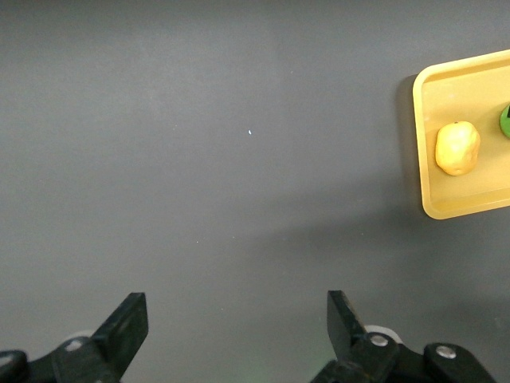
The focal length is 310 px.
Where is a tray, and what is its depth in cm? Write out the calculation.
Location: (468, 89)
Opposite edges: (460, 60), (473, 212)
Apparent size = √((473 - 460)² + (212 - 60)²) = 153 px
Actual size ≈ 26.6 cm
Distance from the camera = focal length · actual size / apparent size = 310 · 26.6 / 153 = 53.9 cm
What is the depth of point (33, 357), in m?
0.605
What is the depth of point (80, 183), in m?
0.540
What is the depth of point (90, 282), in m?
0.579
